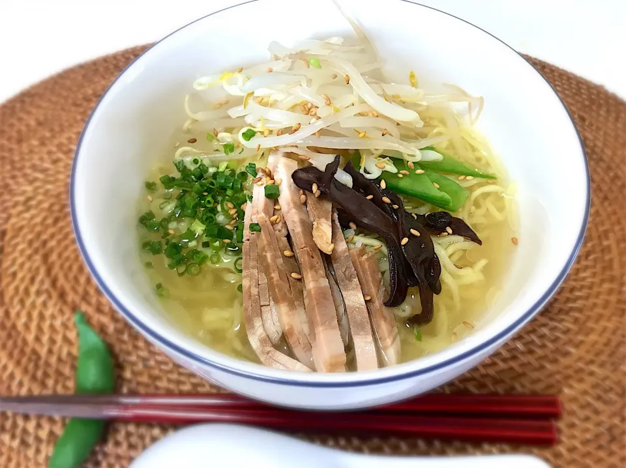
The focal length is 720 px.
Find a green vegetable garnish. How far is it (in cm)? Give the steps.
Position in the image: (411, 183)
Opposite edges: (353, 157), (451, 203)
Apparent size = sqrt((451 - 353)^2 + (203 - 157)^2) = 108 px
Physical size: about 4.3 cm
Distance from the camera = focal length * physical size / apparent size = 720 * 4.3 / 108 = 28.7 cm
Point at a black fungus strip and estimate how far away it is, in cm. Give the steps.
Position in the image: (392, 229)
Opposite edges: (306, 167), (441, 284)
Apparent size = sqrt((441 - 306)^2 + (284 - 167)^2) = 179 px
Physical size: about 6.5 cm
Distance from the camera = focal length * physical size / apparent size = 720 * 6.5 / 179 = 26.1 cm
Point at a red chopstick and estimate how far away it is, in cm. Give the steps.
Position in the image: (409, 405)
Opposite edges: (111, 401), (561, 409)
Apparent size = sqrt((561 - 111)^2 + (409 - 401)^2) = 450 px
Physical size: about 16.3 cm
Distance from the camera = focal length * physical size / apparent size = 720 * 16.3 / 450 = 26.1 cm
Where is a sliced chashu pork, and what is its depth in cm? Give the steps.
Position in the image: (311, 277)
Opposite edges: (282, 158), (334, 371)
Apparent size = sqrt((334 - 282)^2 + (371 - 158)^2) = 219 px
Physical size: about 7.6 cm
Distance from the camera = focal length * physical size / apparent size = 720 * 7.6 / 219 = 25.0 cm
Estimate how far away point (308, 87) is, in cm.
29.2
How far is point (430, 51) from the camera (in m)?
0.298
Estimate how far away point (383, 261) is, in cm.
26.9
